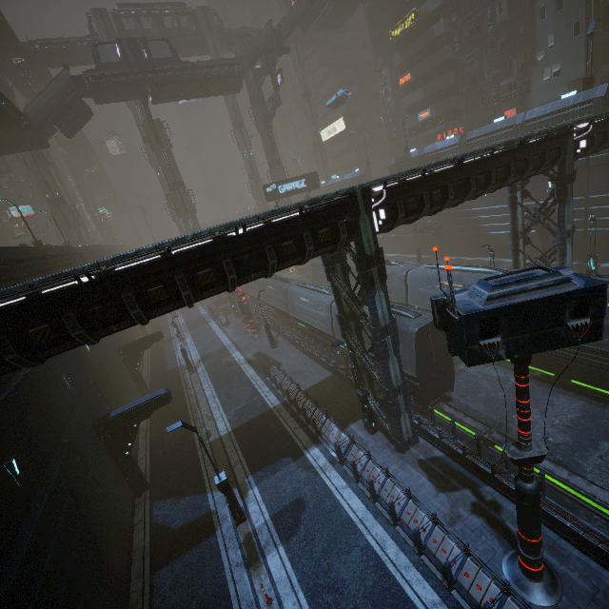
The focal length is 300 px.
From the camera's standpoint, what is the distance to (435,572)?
9859 mm

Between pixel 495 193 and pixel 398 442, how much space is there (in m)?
30.7

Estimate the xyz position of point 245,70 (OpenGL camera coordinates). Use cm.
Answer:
(-745, 2973, -3875)

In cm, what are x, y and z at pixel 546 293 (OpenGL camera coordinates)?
(464, 21, -584)

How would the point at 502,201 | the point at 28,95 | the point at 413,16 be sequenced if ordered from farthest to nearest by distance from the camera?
the point at 28,95 → the point at 413,16 → the point at 502,201

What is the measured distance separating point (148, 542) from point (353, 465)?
981 cm

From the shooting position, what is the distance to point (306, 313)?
30.9 meters

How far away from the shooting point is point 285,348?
1110 inches

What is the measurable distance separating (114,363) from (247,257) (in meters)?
19.9

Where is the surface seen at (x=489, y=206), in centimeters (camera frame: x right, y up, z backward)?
(2044, 1077, -3362)

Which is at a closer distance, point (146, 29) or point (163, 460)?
point (163, 460)

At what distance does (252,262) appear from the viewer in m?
9.12

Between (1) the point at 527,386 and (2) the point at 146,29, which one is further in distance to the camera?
(2) the point at 146,29

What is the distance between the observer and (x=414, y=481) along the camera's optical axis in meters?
12.9

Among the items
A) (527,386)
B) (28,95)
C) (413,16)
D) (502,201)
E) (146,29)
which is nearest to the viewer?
(527,386)

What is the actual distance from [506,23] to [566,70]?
34.2 feet

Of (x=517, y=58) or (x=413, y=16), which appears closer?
(x=517, y=58)

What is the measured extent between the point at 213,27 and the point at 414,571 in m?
71.0

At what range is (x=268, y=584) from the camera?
426 inches

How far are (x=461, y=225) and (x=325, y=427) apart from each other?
3235 centimetres

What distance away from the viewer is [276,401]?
21.0 meters

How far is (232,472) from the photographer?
16141mm

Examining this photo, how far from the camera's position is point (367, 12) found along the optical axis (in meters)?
49.9
